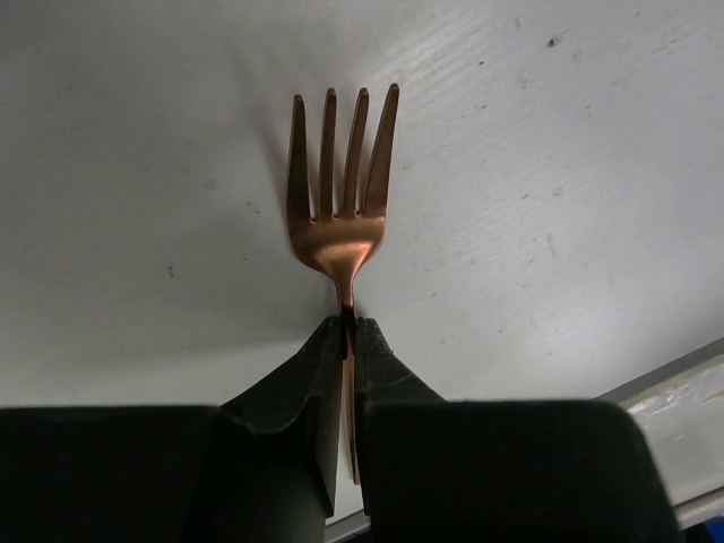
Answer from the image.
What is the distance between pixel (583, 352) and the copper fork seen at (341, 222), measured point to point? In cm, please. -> 15.0
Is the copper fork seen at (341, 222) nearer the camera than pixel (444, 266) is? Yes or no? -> yes
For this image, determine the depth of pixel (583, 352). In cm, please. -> 20.6
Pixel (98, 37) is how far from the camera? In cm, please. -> 7.8
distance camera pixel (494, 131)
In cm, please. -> 11.2
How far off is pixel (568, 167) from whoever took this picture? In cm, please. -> 12.7
